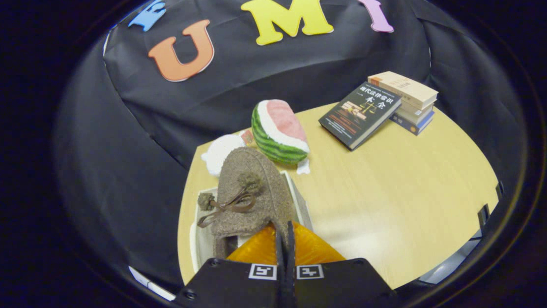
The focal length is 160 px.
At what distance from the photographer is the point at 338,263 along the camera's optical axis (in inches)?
2.39

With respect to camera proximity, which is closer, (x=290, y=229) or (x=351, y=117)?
(x=290, y=229)

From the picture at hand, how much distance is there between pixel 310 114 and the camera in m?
0.66

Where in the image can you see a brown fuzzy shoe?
(253, 194)

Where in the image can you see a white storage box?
[298, 197]

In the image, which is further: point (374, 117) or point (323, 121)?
point (323, 121)

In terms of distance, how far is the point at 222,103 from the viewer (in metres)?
0.70

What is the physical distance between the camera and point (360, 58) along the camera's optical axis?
552 mm

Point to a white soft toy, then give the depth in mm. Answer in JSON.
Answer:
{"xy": [223, 152], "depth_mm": 463}

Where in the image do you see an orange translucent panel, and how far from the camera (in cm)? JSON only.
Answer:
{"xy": [314, 253], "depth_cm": 8.3}

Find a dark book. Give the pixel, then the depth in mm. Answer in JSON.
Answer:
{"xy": [360, 113], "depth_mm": 444}

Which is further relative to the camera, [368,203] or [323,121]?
[323,121]

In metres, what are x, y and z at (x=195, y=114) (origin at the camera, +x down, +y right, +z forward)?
(-0.224, -0.402, 0.718)

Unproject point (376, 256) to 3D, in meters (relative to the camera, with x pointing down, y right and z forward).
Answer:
(0.261, 0.213, 0.213)

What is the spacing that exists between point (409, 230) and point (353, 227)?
0.15m

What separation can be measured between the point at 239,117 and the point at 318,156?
47.3 centimetres

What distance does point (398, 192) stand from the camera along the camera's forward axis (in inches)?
11.75

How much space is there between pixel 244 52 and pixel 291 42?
205 mm

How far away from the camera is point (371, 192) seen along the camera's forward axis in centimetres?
33.5

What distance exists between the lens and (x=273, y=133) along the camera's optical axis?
16.31 inches

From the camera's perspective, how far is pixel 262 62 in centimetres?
57.4

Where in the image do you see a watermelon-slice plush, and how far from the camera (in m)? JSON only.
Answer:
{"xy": [279, 130], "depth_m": 0.416}

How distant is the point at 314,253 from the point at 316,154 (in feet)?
1.41
